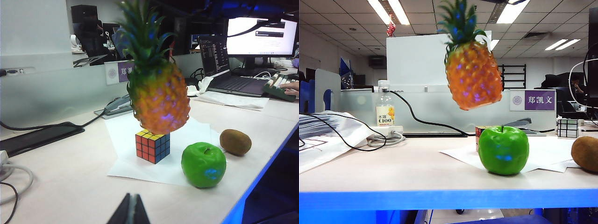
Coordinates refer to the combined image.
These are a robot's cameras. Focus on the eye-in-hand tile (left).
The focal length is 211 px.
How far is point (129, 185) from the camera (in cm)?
39.8
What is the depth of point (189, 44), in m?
1.22
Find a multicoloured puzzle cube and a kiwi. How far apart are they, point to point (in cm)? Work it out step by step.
Multicoloured puzzle cube: at (153, 146), depth: about 44.6 cm
Kiwi: at (234, 142), depth: about 48.0 cm
Gap in the image plane: about 18.4 cm
Depth gap = 48.0 - 44.6 = 3.4 cm
Total distance = sqrt(gap in the image plane^2 + depth gap^2) = sqrt(18.4^2 + 3.4^2) = 18.7 cm
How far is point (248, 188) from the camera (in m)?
0.39
